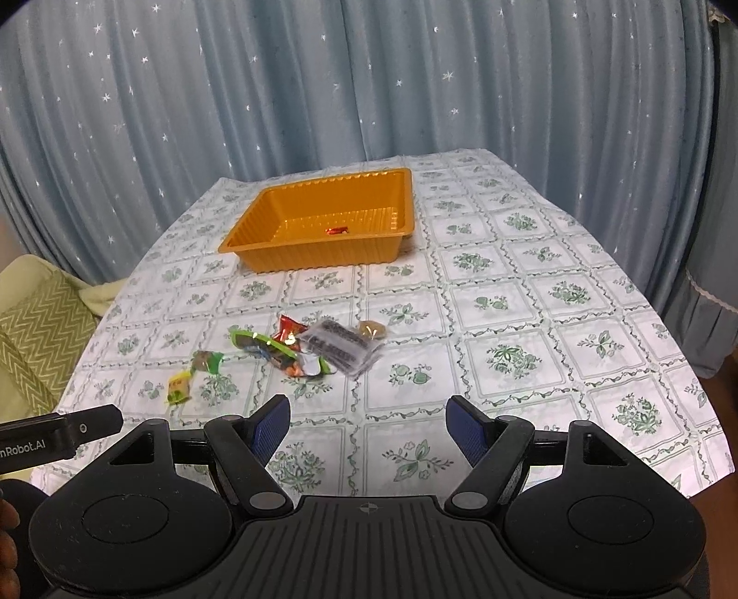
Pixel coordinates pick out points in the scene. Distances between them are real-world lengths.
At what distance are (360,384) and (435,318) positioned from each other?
11.3 centimetres

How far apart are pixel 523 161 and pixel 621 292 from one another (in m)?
0.755

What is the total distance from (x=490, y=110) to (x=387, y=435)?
35.86 inches

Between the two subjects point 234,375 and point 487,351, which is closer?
point 487,351

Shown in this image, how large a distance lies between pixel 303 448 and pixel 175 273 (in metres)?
0.448

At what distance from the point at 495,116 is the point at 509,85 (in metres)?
0.117

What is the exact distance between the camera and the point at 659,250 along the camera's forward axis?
1.009 metres

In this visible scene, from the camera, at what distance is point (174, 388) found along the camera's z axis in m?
0.337

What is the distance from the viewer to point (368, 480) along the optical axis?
0.247 meters

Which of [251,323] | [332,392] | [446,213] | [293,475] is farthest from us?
[446,213]

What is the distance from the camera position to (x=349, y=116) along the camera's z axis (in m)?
0.793

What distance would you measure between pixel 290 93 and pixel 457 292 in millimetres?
794

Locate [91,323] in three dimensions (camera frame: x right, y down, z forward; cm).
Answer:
(-101.2, 1.9, 96.5)

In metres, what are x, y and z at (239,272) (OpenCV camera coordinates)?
(-0.203, -0.074, 0.518)

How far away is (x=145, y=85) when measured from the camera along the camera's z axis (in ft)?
2.202

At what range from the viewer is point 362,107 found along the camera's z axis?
78.5 cm

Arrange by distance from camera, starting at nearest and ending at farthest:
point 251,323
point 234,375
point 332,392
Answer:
point 332,392 → point 234,375 → point 251,323

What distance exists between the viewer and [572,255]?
417mm

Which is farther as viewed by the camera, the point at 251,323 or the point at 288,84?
the point at 288,84

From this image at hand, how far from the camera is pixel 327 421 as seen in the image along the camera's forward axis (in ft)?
0.970

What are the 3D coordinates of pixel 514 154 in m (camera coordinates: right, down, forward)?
(0.451, -0.505, 0.908)

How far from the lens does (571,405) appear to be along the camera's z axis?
257 mm

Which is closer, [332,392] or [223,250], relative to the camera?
[332,392]
